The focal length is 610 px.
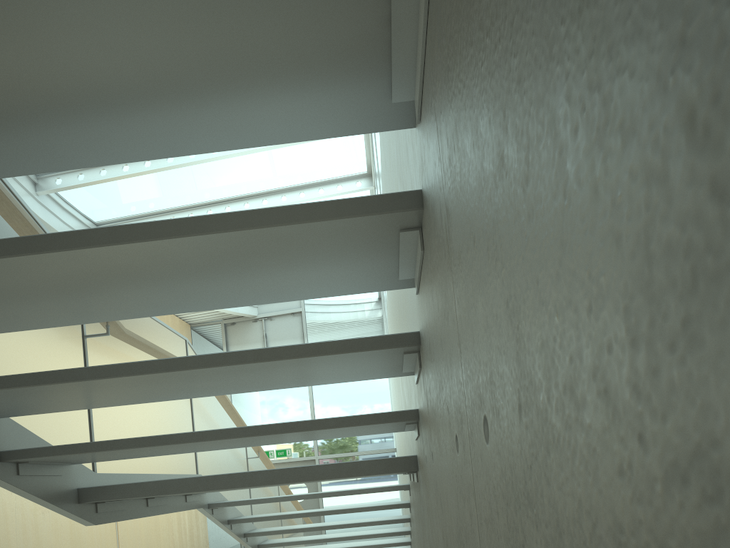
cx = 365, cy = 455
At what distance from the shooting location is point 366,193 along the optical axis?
33.3ft

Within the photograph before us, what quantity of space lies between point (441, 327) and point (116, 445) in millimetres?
1527

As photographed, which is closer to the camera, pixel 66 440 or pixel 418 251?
pixel 418 251

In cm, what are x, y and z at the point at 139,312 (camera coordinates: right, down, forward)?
(-60, -38, 162)

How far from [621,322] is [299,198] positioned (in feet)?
33.3

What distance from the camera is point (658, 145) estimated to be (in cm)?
22

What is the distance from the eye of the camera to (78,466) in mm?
2723

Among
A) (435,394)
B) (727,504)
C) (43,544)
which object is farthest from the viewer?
(43,544)

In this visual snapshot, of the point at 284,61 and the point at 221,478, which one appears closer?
the point at 284,61

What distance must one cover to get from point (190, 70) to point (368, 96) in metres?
0.30

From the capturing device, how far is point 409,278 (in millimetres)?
1539

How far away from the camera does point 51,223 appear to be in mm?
8331

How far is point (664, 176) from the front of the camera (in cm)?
21

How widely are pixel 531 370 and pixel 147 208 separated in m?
10.4

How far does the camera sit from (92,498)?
269 cm

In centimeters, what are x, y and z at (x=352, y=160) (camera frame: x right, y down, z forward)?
(-18, -437, 897)

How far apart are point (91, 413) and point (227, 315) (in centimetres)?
1217

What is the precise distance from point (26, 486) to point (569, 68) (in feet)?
8.13

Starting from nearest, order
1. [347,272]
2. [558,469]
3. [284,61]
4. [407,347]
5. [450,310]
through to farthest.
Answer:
[558,469] < [450,310] < [284,61] < [347,272] < [407,347]

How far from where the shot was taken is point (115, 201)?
29.6 feet

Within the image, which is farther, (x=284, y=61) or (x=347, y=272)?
(x=347, y=272)

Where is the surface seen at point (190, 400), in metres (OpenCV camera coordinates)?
(-1.27, -0.40, 4.43)

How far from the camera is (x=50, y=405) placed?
2018mm
